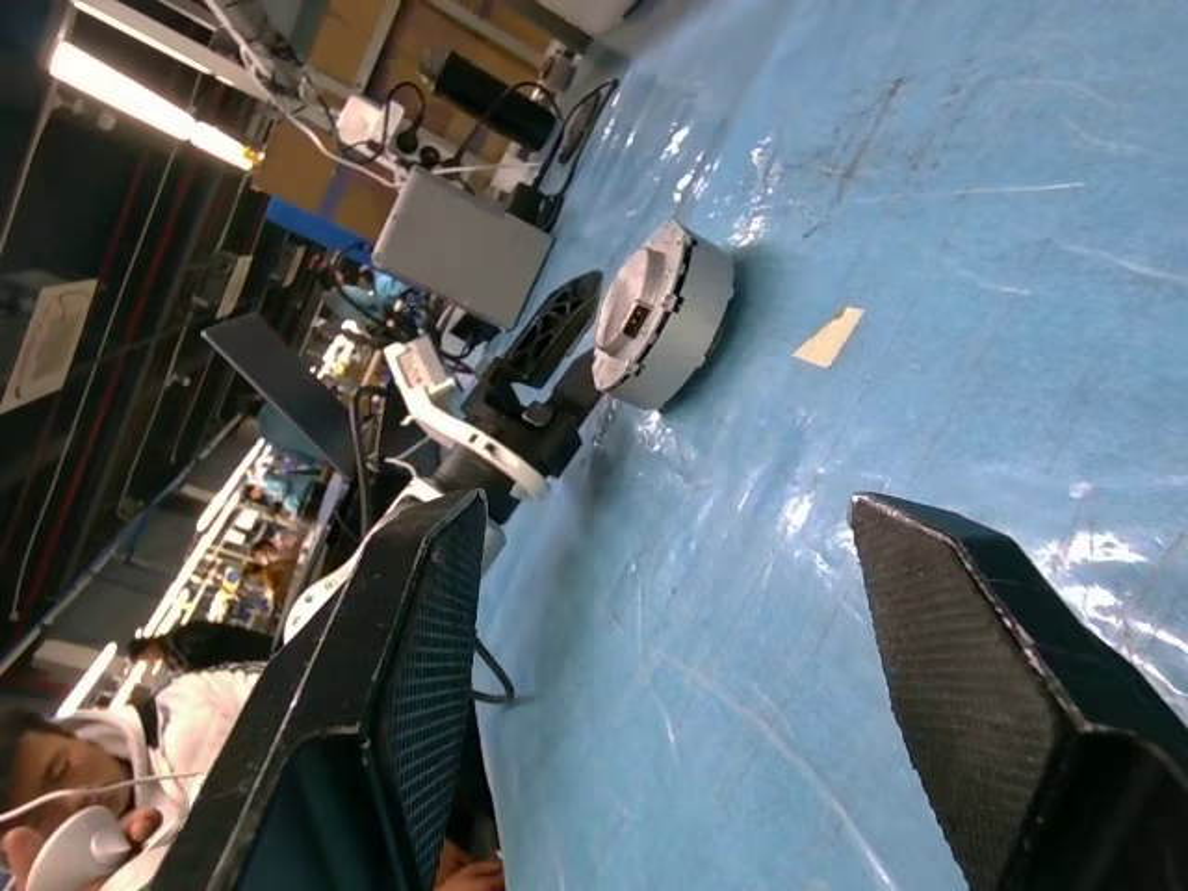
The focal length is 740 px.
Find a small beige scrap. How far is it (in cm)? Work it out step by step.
Pixel: (819, 351)
Edges: (809, 361), (862, 308)
Apparent span = √((862 − 809)² + (361 − 308)²) = 75 px
Physical span ≈ 2.6 cm
Distance = focal length × physical span ÷ apparent span = 740 × 2.6 ÷ 75 = 25.7 cm
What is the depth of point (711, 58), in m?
0.573
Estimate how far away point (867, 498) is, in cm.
10.0
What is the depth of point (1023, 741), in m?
0.064
